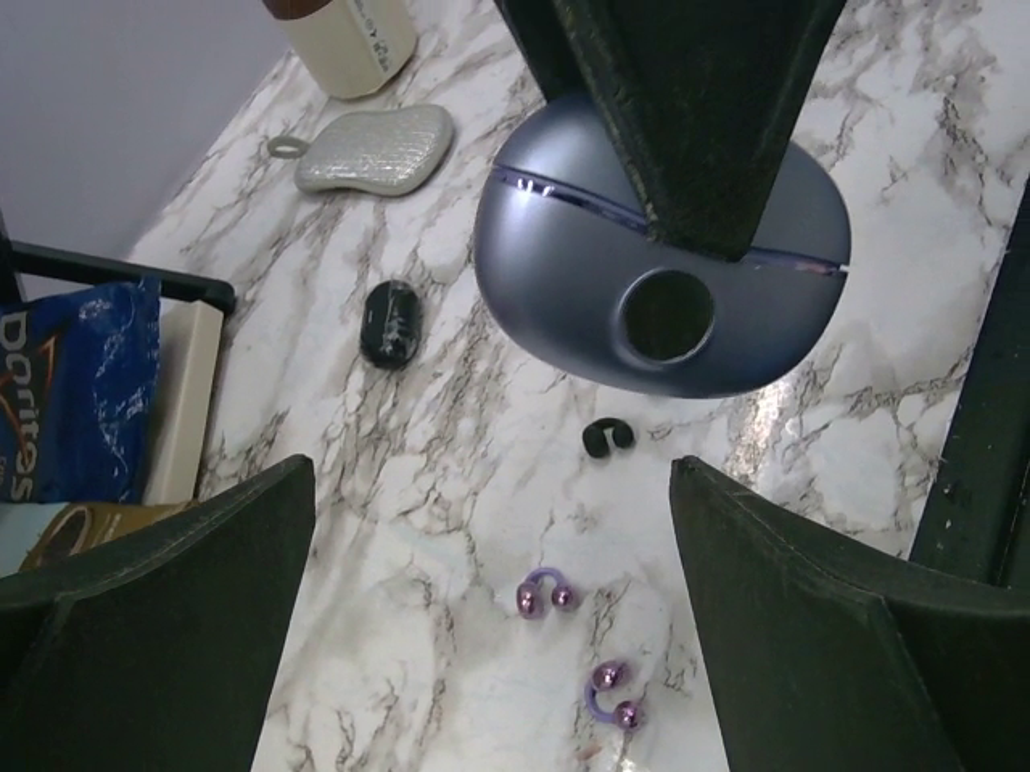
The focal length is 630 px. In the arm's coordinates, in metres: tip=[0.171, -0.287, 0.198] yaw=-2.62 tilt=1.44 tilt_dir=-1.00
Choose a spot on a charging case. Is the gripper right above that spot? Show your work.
Charging case: pixel (620, 309)
Where the gripper would land: (649, 623)
Gap right in the picture ≈ 0.043 m (measured parallel to the ground, though from here the point appears left of the landing spot)
Gap up in the picture ≈ -0.001 m
Picture right, in the arm's axes = (cos(yaw), sin(yaw)) = (cos(-2.62), sin(-2.62)) = (-0.867, -0.498)
Picture up, in the arm's axes = (-sin(yaw), cos(yaw)) = (0.498, -0.867)
Move = gap right × picture right + gap up × picture up = 0.043 × (-0.867, -0.498) + (-0.001) × (0.498, -0.867) = (-0.038, -0.021) m
Target = tip + move = (0.171, -0.287) + (-0.038, -0.021) = (0.133, -0.308) m
Distance to move = √((-0.038)² + (-0.021)²) = 0.043 m
Lined up (within 0.02 m)? 0.043 ≥ 0.02, so no
